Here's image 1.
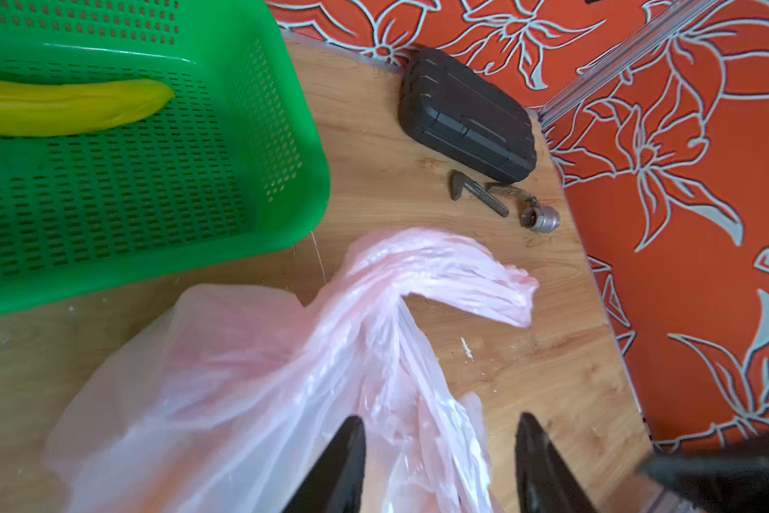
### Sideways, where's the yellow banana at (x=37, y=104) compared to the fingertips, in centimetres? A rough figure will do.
My estimate is 29 centimeters to the left.

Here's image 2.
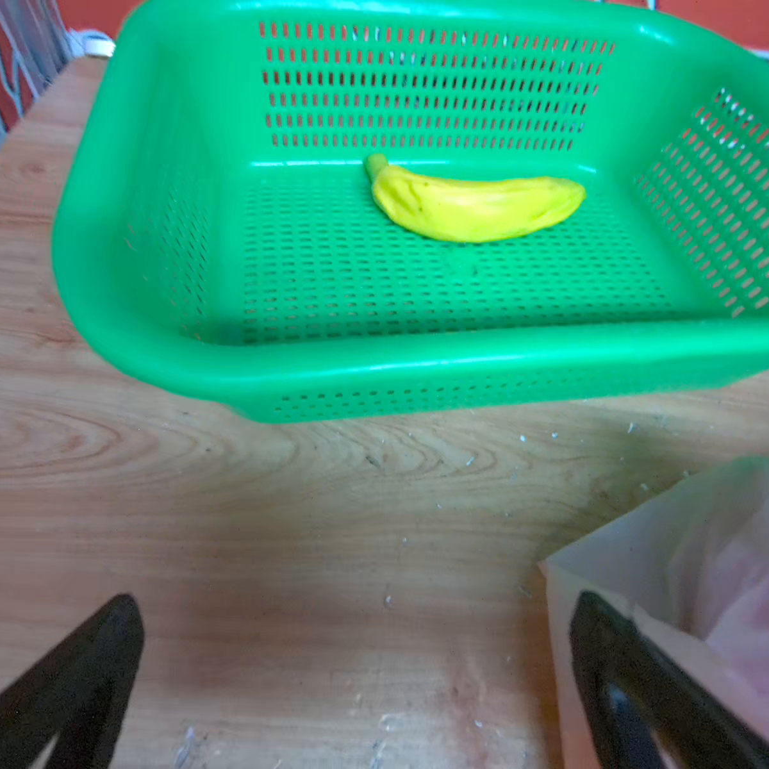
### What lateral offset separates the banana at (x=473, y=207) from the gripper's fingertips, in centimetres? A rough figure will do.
8 centimeters to the right.

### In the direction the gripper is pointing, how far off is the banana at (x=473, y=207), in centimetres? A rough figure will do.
The banana at (x=473, y=207): 22 centimeters.

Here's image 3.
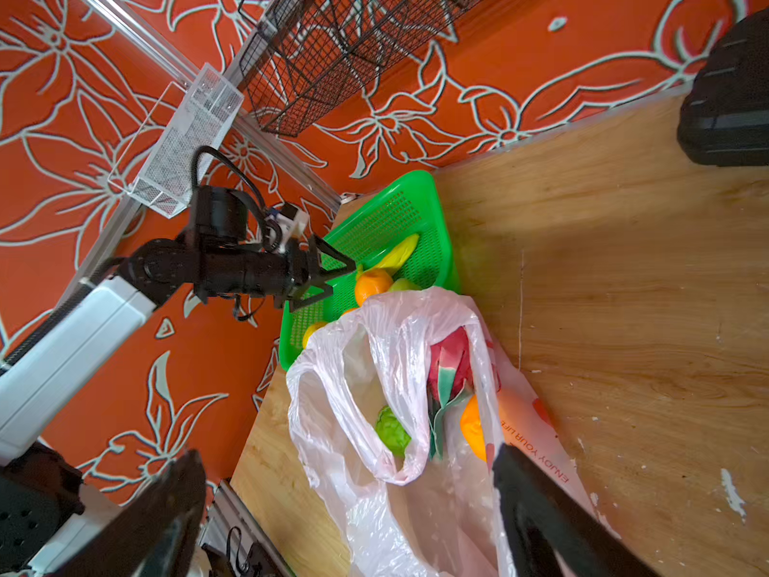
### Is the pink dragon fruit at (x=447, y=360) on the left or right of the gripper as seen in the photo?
For the pink dragon fruit at (x=447, y=360), it's right.

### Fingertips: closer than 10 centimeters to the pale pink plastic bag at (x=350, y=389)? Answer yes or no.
No.

